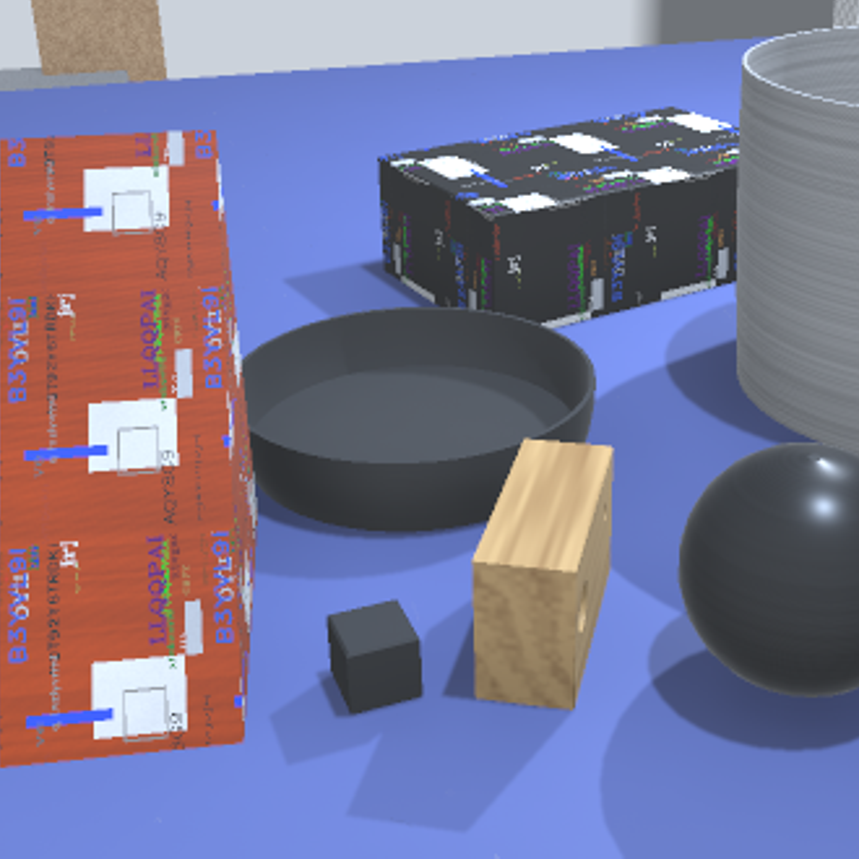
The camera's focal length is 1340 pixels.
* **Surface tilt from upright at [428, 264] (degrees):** 0
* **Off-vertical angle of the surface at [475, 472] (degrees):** 3
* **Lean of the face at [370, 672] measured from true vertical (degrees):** 0
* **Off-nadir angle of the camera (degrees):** 63
